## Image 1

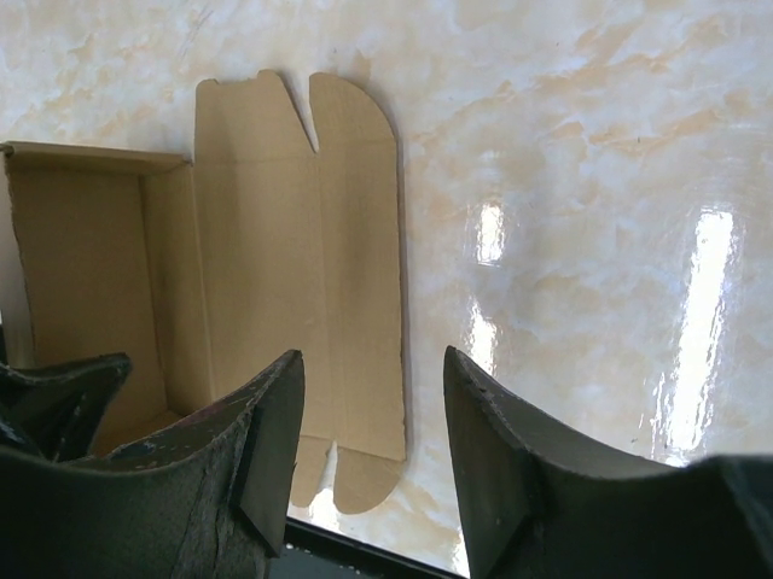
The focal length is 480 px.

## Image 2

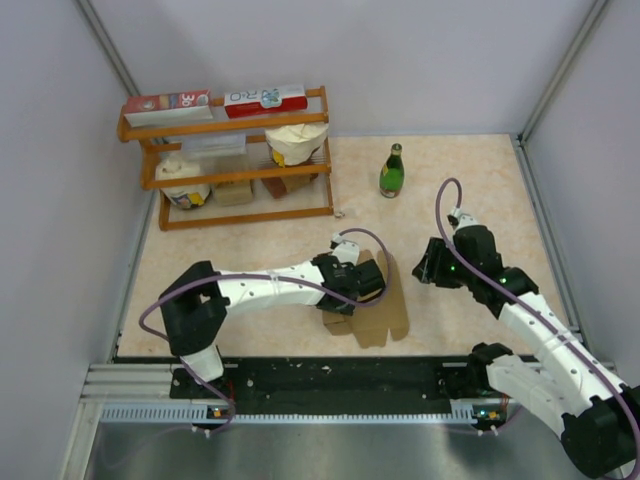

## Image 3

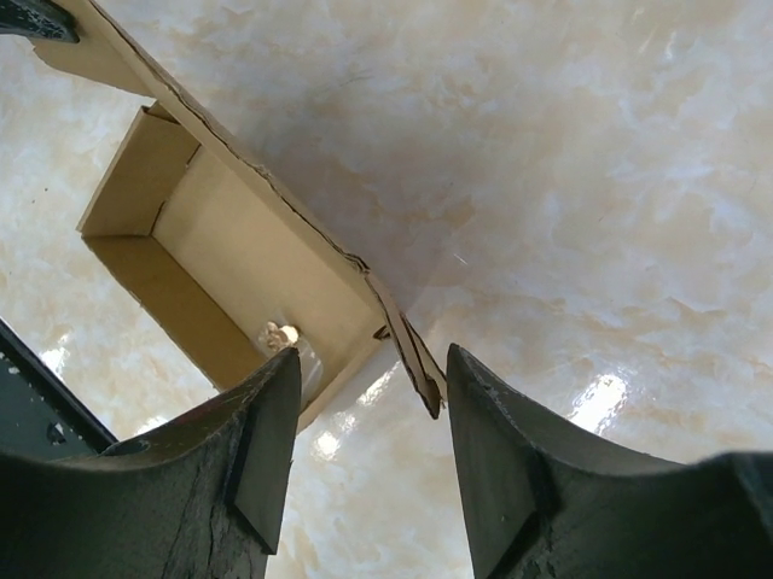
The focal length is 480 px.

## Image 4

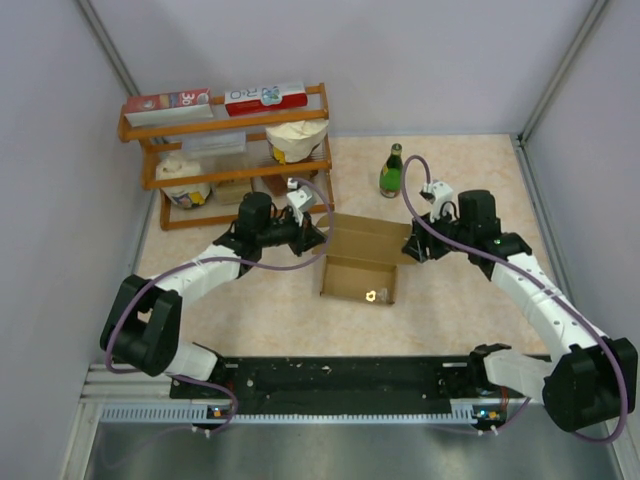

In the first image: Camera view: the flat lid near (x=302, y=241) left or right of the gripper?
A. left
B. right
A
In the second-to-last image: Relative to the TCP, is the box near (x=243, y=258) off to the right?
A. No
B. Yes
A
